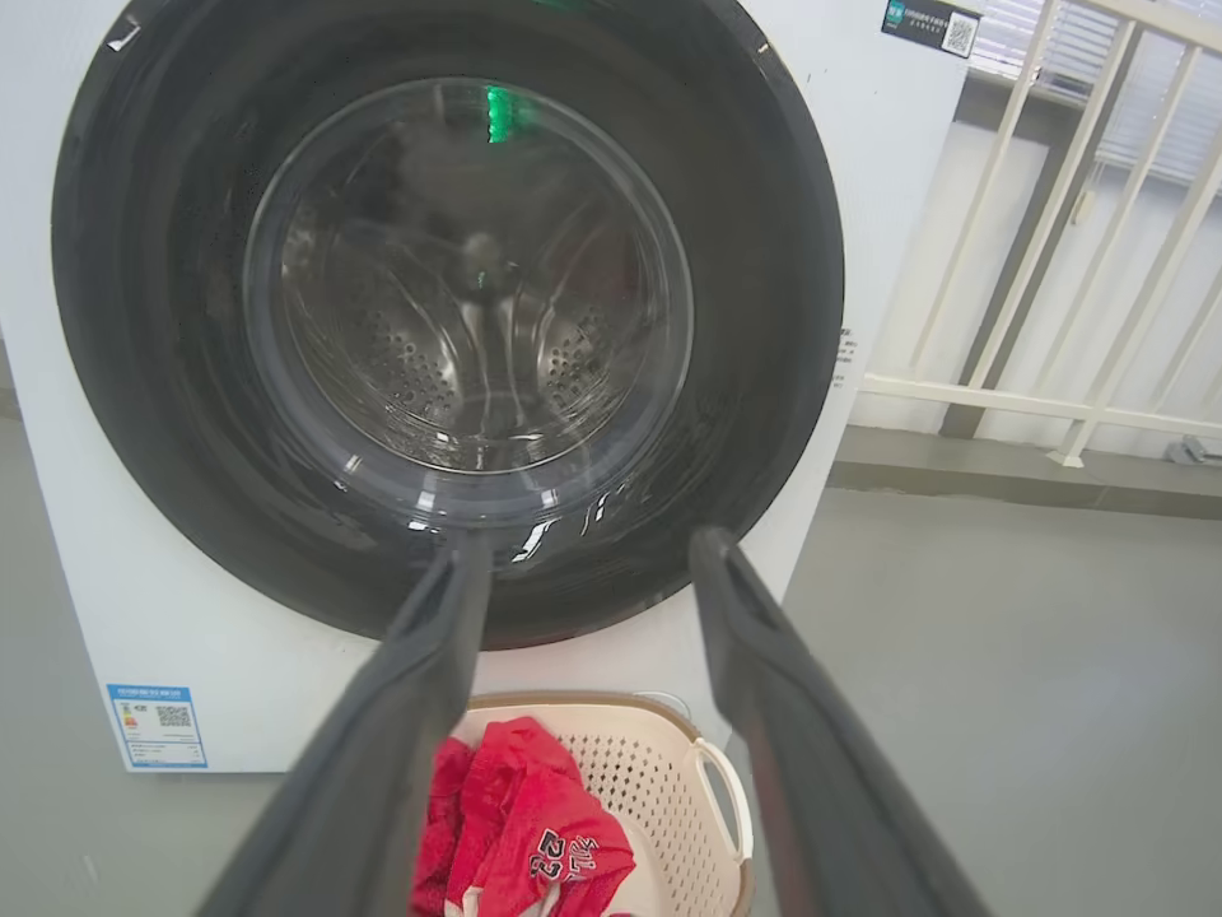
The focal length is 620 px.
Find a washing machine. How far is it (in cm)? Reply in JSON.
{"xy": [303, 259], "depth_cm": 40.3}
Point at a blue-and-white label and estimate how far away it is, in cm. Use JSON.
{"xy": [157, 717], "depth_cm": 51.8}
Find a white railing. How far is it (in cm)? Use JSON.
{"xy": [1090, 409], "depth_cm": 155.1}
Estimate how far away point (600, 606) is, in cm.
48.3
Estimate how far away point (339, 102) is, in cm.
34.1
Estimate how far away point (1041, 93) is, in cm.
129.1
